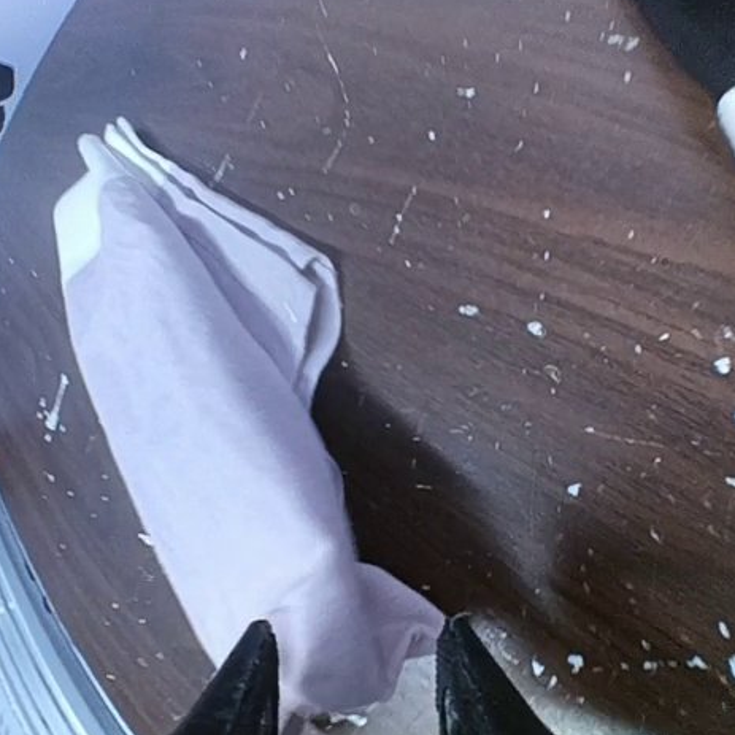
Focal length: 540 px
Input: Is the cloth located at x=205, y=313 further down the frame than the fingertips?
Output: No
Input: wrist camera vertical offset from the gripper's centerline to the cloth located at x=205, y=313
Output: Up: 36 mm
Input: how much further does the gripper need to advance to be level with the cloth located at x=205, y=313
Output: 88 mm
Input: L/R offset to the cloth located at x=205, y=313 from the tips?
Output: Left: 45 mm
